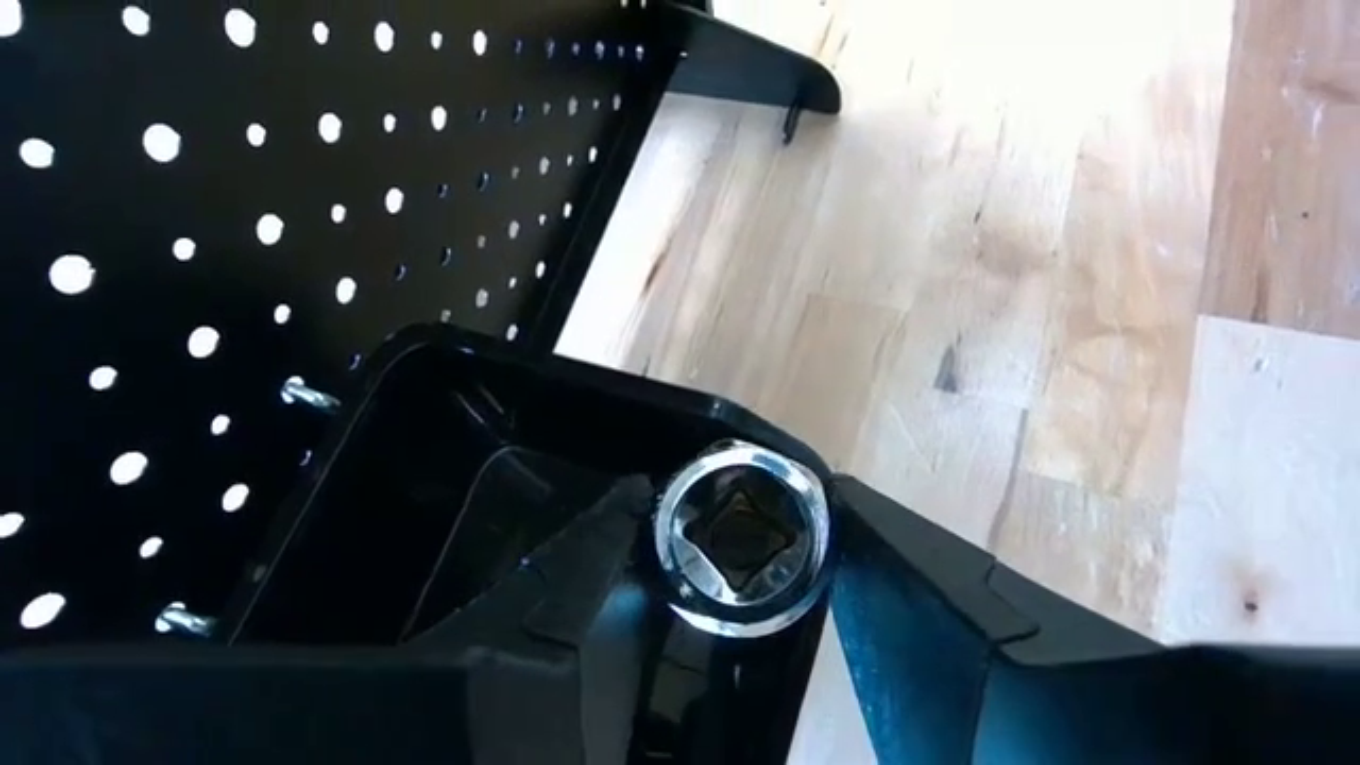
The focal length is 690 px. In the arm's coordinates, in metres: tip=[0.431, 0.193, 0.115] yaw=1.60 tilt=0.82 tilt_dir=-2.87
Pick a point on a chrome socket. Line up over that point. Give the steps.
Chrome socket: pixel (740, 540)
Spot straight below the gripper: (748, 508)
Error right in the image ≈ 0.000 m
Error up in the image ≈ -0.008 m
Image right, in the arm's axes = (cos(yaw), sin(yaw)) = (cos(1.60), sin(1.60)) = (-0.029, 1.000)
Image up, in the arm's axes = (-sin(yaw), cos(yaw)) = (-1.000, -0.029)
Move = error right * image right + error up * image up = 0.000 * (-0.029, 1.000) + (-0.008) * (-1.000, -0.029) = (0.008, 0.000) m
Target = tip + move = (0.431, 0.193) + (0.008, 0.000) = (0.439, 0.193) m
Length of the move = sqrt(0.008^2 + 0.000^2) = 0.008 m
Lined up before moving (within 0.02 m)? 0.008 < 0.02, so yes
